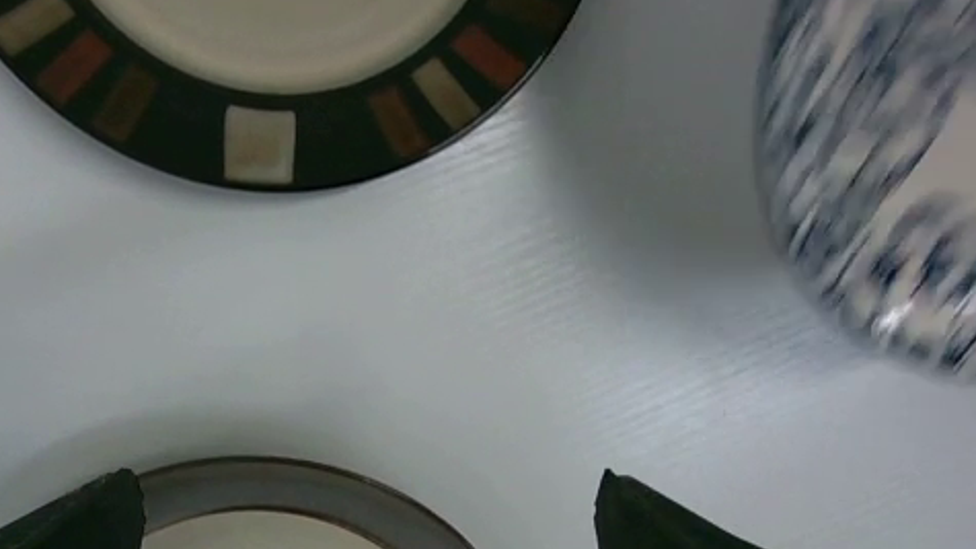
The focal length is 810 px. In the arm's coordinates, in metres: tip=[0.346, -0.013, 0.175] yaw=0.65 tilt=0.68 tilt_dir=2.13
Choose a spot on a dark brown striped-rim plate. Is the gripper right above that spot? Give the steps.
Dark brown striped-rim plate: at (261, 130)
Going straight down, the gripper lands at: (353, 360)
Offset right in the image ≈ -0.030 m
Offset up in the image ≈ 0.083 m
Image right, in the arm's axes = (cos(yaw), sin(yaw)) = (cos(0.65), sin(0.65)) = (0.796, 0.605)
Image up, in the arm's axes = (-sin(yaw), cos(yaw)) = (-0.605, 0.796)
Move = offset right * image right + offset up * image up = -0.030 * (0.796, 0.605) + 0.083 * (-0.605, 0.796) = (-0.074, 0.048) m
Goal = tip + move = (0.346, -0.013) + (-0.074, 0.048) = (0.272, 0.035) m
Distance to move = sqrt((-0.074)^2 + 0.048^2) = 0.088 m
Lined up (within 0.02 m)? 0.088 >= 0.02, so no
